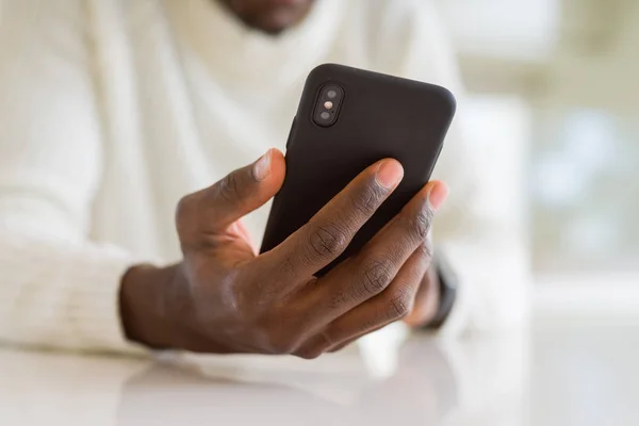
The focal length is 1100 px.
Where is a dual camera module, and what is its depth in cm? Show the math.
Position in the image: (328, 105)
Endpoints: (322, 126), (336, 85)
Size in pixels = √((336 − 322)² + (126 − 85)²) = 43 px
Actual size ≈ 2.1 cm
Depth = focal length × actual size ÷ size in pixels = 1100 × 2.1 ÷ 43 = 53.7 cm
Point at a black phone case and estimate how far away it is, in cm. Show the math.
Position in the image: (359, 147)
Endpoints: (261, 249), (436, 85)
Size in pixels = √((436 − 261)² + (249 − 85)²) = 240 px
Actual size ≈ 11.9 cm
Depth = focal length × actual size ÷ size in pixels = 1100 × 11.9 ÷ 240 = 54.5 cm
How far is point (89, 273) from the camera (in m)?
0.681
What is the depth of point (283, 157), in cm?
55.1
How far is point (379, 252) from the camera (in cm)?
55.4
